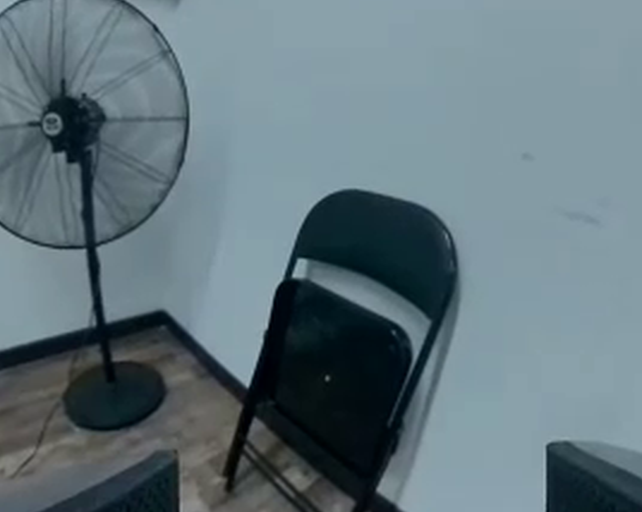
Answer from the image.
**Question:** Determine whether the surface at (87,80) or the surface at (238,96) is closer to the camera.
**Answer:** the surface at (87,80)

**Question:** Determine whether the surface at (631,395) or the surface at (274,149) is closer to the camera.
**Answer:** the surface at (631,395)

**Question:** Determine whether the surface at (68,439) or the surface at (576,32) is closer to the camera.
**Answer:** the surface at (576,32)

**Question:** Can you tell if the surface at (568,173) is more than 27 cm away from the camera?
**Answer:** yes

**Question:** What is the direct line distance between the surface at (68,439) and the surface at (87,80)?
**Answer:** 117.3 cm

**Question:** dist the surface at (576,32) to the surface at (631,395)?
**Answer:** 63.2 cm

